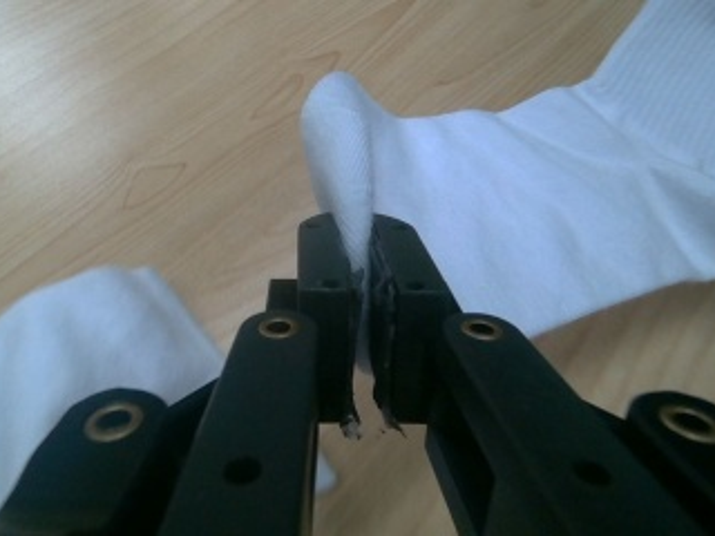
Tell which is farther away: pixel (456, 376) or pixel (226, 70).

Pixel (226, 70)

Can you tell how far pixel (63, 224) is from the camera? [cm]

17.7 centimeters

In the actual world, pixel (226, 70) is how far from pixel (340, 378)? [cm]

19.0 centimeters

